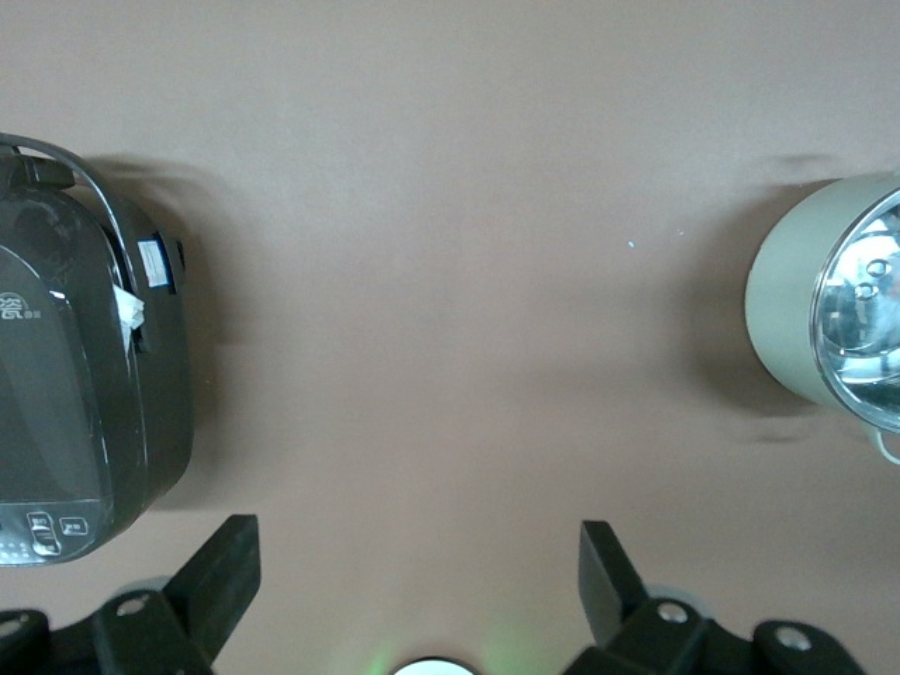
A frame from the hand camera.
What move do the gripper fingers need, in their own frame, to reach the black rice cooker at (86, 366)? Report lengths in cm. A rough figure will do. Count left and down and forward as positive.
[29, -2, 28]
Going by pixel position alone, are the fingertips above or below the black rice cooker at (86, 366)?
below
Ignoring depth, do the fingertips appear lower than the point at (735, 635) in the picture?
no
